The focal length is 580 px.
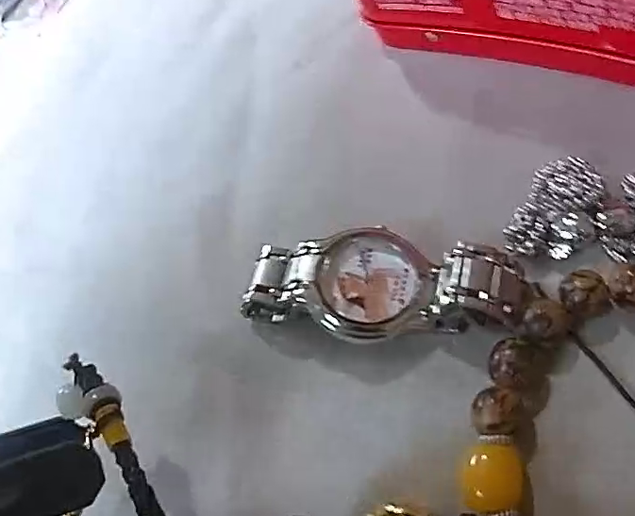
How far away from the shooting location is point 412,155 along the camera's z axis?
0.167 m

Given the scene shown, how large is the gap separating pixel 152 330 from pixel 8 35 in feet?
6.655

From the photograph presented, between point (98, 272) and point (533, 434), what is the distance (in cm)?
17.1

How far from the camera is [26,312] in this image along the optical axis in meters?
0.234

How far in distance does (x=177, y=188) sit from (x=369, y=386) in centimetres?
11.7

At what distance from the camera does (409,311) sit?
134 mm

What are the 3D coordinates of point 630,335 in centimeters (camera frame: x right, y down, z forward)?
(6.8, 1.4, 11.2)

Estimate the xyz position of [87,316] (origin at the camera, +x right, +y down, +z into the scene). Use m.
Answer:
(-0.087, 0.018, 0.207)

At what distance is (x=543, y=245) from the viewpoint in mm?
132

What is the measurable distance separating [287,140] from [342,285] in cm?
7.6

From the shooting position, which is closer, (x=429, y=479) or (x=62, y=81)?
(x=429, y=479)

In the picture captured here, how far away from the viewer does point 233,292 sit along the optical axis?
0.173 metres

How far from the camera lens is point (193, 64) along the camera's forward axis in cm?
26.0

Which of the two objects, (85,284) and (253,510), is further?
(85,284)

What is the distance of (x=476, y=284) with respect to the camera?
125mm

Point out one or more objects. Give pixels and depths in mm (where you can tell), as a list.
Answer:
- silver watch (372,291): 138 mm
- silver chain (619,211)

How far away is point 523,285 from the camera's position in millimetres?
126

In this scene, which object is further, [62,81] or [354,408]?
[62,81]
